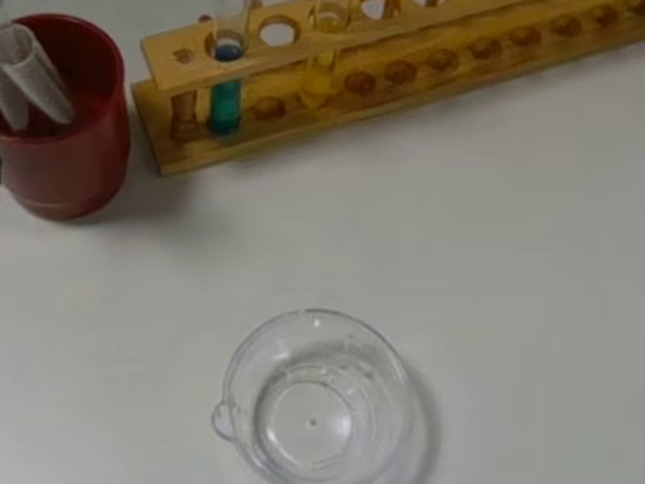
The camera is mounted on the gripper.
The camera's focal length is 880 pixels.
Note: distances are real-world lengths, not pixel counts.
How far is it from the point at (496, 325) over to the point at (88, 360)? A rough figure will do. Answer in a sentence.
As the crow flies, the point at (496, 325) to the point at (88, 360) is 22 cm.
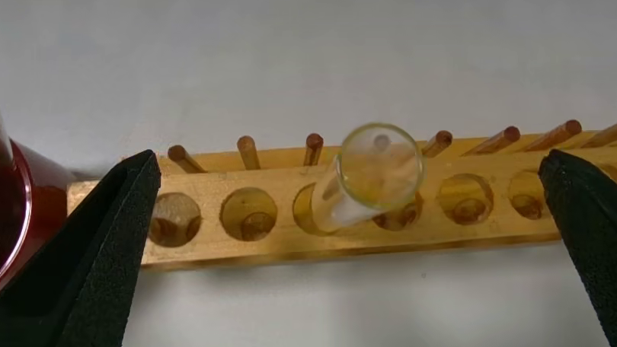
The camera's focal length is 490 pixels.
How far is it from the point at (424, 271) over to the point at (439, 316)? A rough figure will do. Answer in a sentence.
As the crow flies, the point at (424, 271) to the point at (439, 316) is 3 cm.
